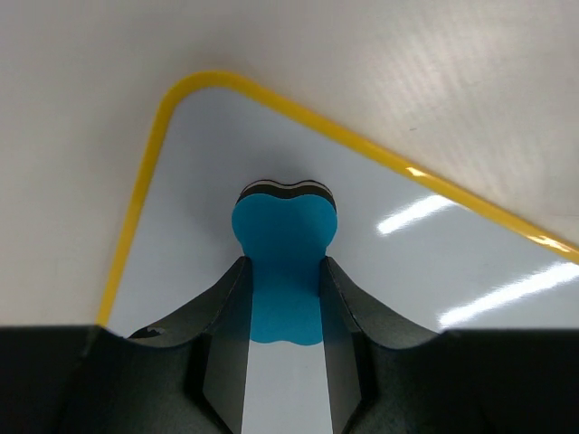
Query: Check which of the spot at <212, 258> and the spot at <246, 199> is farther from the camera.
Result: The spot at <212, 258>
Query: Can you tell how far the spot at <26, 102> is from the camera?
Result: 14.7 centimetres
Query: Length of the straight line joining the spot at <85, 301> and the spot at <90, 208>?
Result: 5.6 centimetres
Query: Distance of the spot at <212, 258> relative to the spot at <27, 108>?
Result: 10.0 centimetres
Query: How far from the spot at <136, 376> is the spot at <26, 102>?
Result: 15.8 centimetres
